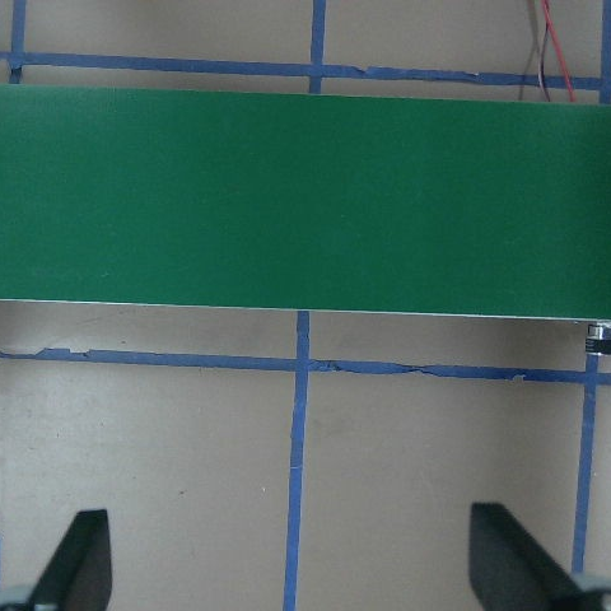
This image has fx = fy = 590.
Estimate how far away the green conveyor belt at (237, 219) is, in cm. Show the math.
Real span ≈ 14.7 cm
Edge pixels: (235, 305), (242, 94)
Span in pixels = √((242 - 235)² + (305 - 94)²) = 211 px
Depth = focal length · real span / span in pixels = 590 · 14.7 / 211 = 41.1 cm
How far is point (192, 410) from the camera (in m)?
0.486
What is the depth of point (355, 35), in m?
0.475
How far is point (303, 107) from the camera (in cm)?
41.1
